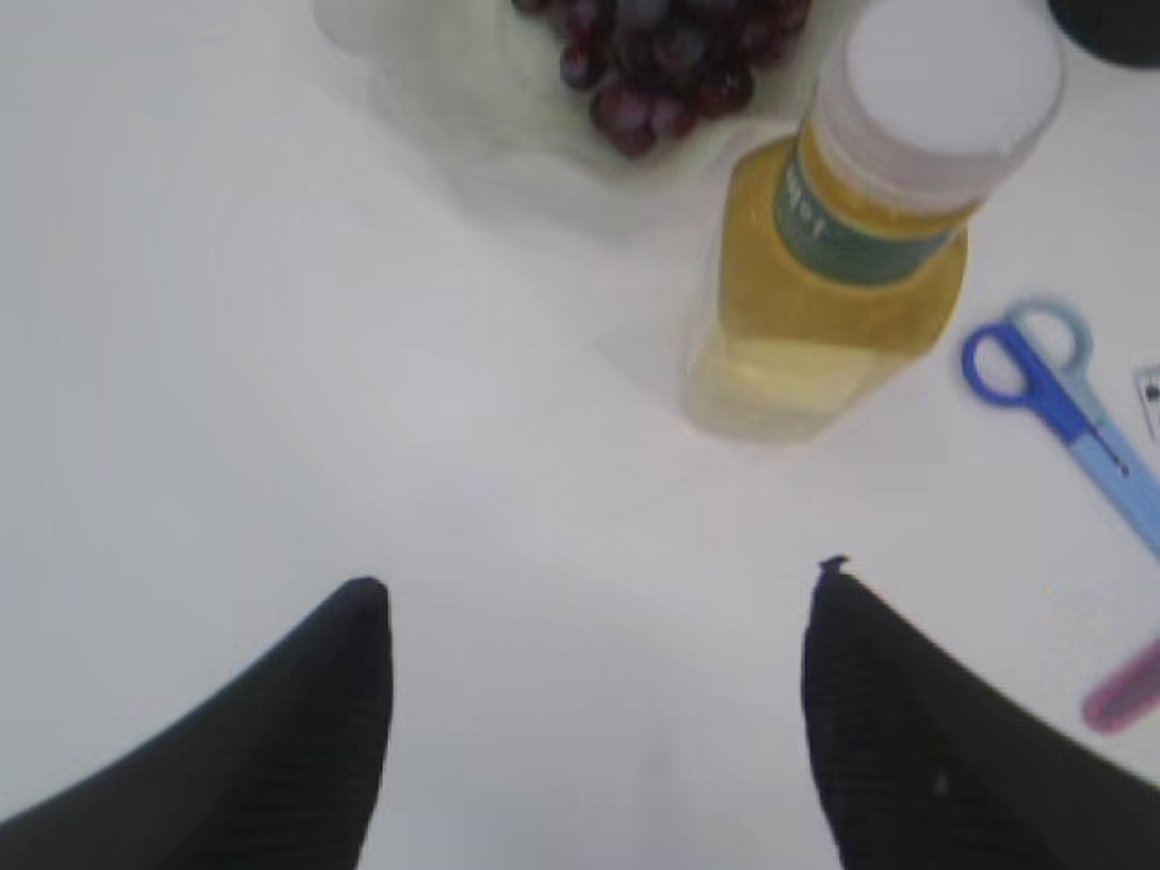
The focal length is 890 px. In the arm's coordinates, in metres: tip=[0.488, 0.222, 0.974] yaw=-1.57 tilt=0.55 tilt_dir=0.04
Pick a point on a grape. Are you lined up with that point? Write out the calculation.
Grape: pixel (582, 62)
Where the gripper would land: (599, 597)
Gap right in the image ≈ -0.009 m
Gap up in the image ≈ 0.206 m
Image right, in the arm's axes = (cos(yaw), sin(yaw)) = (cos(-1.57), sin(-1.57)) = (0.001, -1.000)
Image up, in the arm's axes = (-sin(yaw), cos(yaw)) = (1.000, 0.001)
Move = gap right × image right + gap up × image up = -0.009 × (0.001, -1.000) + 0.206 × (1.000, 0.001) = (0.206, 0.009) m
Goal = tip + move = (0.488, 0.222) + (0.206, 0.009) = (0.694, 0.231) m
Distance to move = √(0.206² + 0.009²) = 0.206 m
Lined up (within 0.02 m)? 0.206 ≥ 0.02, so no
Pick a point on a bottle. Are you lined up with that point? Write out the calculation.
Bottle: pixel (843, 236)
Where the gripper would land: (599, 597)
Gap right in the image ≈ 0.048 m
Gap up in the image ≈ 0.077 m
Image right, in the arm's axes = (cos(yaw), sin(yaw)) = (cos(-1.57), sin(-1.57)) = (0.001, -1.000)
Image up, in the arm's axes = (-sin(yaw), cos(yaw)) = (1.000, 0.001)
Move = gap right × image right + gap up × image up = 0.048 × (0.001, -1.000) + 0.077 × (1.000, 0.001) = (0.077, -0.048) m
Goal = tip + move = (0.488, 0.222) + (0.077, -0.048) = (0.565, 0.174) m
Distance to move = √(0.077² + (-0.048)²) = 0.091 m
Lined up (within 0.02 m)? 0.091 ≥ 0.02, so no
